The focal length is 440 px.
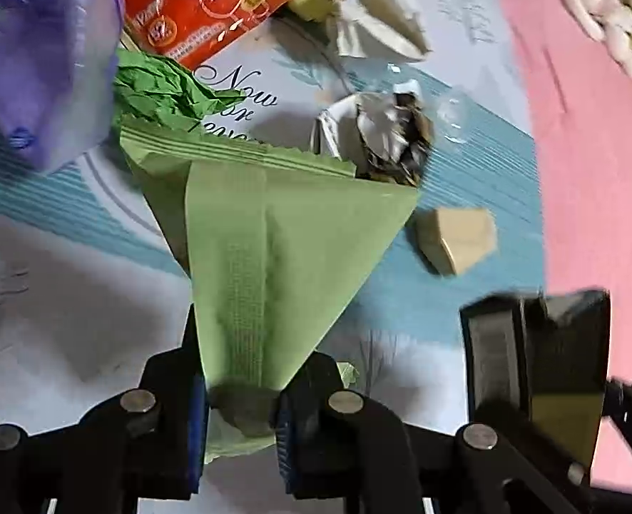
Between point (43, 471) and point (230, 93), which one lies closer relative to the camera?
point (43, 471)

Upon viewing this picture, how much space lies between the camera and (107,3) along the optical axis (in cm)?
15.0

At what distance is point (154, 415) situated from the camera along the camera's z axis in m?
0.074

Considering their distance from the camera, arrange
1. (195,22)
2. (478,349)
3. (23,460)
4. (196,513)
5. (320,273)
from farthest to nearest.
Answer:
(195,22)
(196,513)
(478,349)
(320,273)
(23,460)

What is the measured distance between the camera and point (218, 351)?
82mm

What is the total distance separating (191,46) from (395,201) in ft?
0.694

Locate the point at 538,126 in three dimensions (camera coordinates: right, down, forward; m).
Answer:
(0.386, -0.204, 0.658)

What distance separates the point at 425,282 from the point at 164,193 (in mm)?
235

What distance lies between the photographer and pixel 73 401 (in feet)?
0.603

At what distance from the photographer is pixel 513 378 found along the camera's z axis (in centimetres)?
15.4

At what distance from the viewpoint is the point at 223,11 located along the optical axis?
0.244 metres

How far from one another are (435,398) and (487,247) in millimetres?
109

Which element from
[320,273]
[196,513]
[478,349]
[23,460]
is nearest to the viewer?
[23,460]

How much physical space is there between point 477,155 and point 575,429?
250 mm

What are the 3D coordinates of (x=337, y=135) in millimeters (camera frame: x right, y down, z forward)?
(13, -66, 237)

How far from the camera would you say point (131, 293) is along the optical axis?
209 millimetres

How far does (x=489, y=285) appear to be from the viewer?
323 mm

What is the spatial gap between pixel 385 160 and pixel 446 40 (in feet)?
0.783

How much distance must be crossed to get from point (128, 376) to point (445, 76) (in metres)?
0.348

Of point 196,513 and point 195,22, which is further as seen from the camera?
point 195,22

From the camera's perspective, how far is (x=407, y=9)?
0.831ft

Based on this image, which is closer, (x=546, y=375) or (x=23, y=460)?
(x=23, y=460)

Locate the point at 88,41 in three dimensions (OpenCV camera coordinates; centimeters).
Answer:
(-8.9, -8.6, 14.4)
